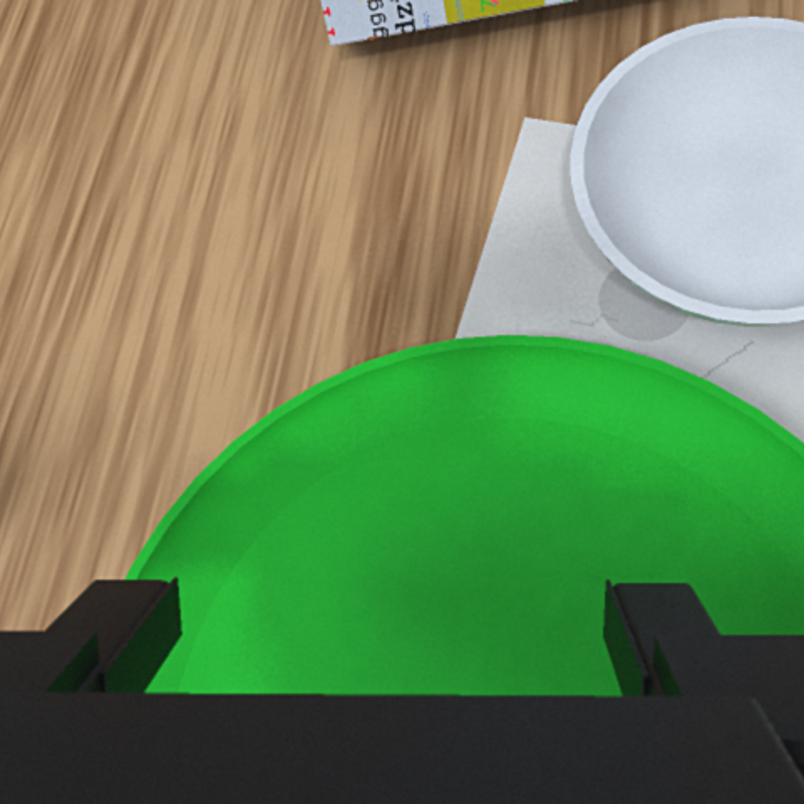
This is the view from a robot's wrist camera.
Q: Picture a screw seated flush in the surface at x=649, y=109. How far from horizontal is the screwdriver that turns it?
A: ~38 deg
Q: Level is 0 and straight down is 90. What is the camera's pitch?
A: ~67 deg
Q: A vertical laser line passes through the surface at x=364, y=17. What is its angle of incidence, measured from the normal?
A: ~47 deg
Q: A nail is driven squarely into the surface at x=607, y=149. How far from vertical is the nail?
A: ~57 deg
